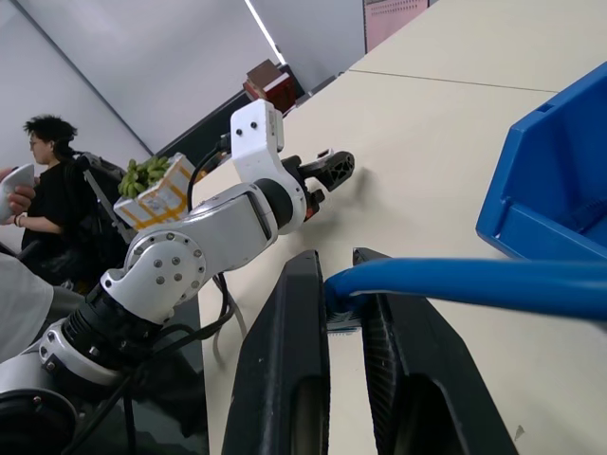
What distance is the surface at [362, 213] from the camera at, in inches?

About 13.9 in

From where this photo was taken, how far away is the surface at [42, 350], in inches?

About 10.0 in

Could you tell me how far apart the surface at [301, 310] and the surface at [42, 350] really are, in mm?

About 263 mm

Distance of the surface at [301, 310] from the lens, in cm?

About 6.9 cm

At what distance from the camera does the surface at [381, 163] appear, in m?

About 0.397 m

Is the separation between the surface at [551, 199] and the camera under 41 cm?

Yep

